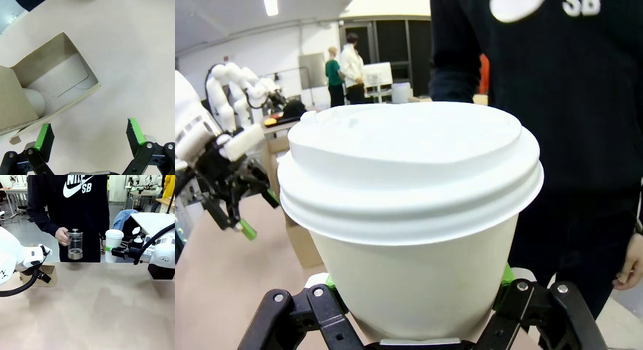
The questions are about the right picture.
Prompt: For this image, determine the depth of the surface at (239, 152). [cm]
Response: 33.6

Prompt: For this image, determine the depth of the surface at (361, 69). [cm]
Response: 388.6

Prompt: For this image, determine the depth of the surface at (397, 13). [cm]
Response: 552.1

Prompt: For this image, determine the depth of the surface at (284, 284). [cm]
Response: 41.3

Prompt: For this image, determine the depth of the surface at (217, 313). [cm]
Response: 33.4

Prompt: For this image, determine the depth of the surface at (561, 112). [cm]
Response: 28.6

